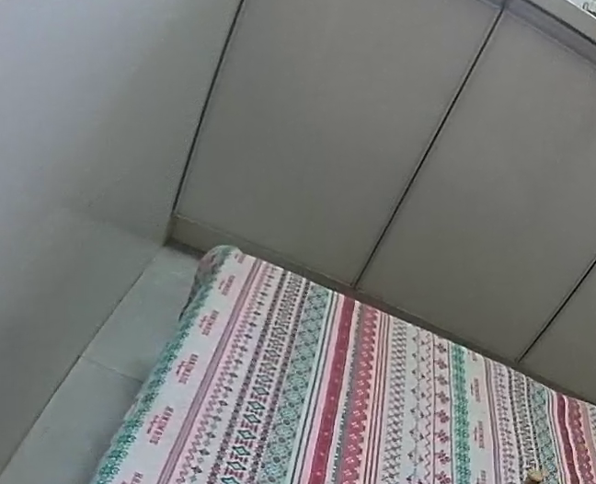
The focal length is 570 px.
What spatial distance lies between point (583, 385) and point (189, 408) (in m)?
1.05

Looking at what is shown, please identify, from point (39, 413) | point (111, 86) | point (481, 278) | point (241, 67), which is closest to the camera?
point (111, 86)

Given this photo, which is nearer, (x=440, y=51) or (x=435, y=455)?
(x=435, y=455)

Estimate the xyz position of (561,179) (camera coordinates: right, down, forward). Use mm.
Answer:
(485, -134, 970)

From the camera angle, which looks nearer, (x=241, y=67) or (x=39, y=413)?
(x=39, y=413)

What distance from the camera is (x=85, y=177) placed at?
2.065 feet

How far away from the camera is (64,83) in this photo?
481 mm

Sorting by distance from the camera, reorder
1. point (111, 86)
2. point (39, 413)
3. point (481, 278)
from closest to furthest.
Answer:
point (111, 86) → point (39, 413) → point (481, 278)

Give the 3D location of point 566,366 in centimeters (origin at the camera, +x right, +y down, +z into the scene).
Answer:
(60.8, 25.8, 115.2)

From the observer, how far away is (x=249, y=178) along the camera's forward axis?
109.0 cm

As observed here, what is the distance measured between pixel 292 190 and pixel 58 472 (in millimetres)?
657

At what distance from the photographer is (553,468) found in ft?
1.86

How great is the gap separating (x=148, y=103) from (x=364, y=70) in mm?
397

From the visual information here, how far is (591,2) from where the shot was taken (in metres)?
1.18

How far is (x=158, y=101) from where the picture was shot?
30.39 inches

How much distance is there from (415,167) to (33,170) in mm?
702

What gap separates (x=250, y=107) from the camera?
1024 millimetres

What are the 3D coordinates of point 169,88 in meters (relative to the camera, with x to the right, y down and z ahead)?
(-0.184, -0.231, 0.798)

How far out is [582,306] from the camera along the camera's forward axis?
107.5 centimetres

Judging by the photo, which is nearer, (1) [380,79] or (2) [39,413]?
(2) [39,413]

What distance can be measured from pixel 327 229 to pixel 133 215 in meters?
0.39

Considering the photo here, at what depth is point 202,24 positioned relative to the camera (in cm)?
79.8

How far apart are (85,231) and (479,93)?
0.68 m
